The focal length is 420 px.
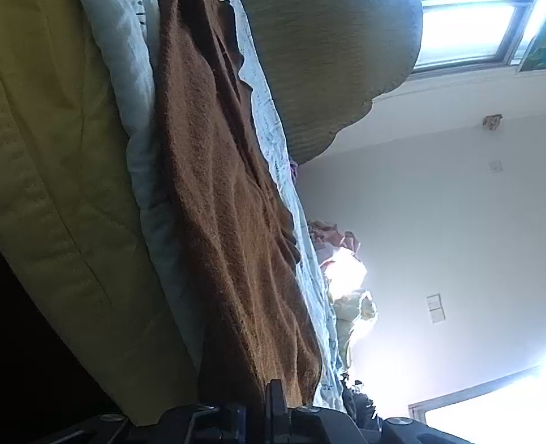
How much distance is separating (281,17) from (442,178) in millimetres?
1684

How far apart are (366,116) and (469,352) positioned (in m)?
1.578

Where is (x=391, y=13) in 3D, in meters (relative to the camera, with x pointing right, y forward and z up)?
(0.477, 1.537, 0.867)

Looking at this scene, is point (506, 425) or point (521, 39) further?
point (506, 425)

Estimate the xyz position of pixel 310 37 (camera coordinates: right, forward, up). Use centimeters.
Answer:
(15.4, 160.0, 75.6)

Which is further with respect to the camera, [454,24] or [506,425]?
[506,425]

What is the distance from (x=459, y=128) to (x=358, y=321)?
78.97 inches

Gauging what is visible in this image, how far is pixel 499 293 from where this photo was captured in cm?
241.1

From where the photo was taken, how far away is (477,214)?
2.562 m

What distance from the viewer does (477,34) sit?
1.861m

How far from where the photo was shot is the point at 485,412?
2.246 metres

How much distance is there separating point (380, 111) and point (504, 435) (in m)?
2.188

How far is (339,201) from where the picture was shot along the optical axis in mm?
2724

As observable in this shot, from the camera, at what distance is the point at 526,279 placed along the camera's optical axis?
7.864 ft

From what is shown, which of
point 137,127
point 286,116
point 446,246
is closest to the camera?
point 137,127

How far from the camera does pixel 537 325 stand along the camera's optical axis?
2.308 m

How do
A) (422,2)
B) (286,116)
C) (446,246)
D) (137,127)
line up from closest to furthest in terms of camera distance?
(137,127) < (422,2) < (286,116) < (446,246)

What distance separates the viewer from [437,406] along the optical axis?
2.311 metres

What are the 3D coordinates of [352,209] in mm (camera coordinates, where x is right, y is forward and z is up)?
(512, 2699, 89)

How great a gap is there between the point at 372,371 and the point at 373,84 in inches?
65.27

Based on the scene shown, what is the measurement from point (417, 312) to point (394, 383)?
0.459 m

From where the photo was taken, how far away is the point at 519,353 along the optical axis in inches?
90.05

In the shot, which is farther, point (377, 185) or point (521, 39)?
point (377, 185)
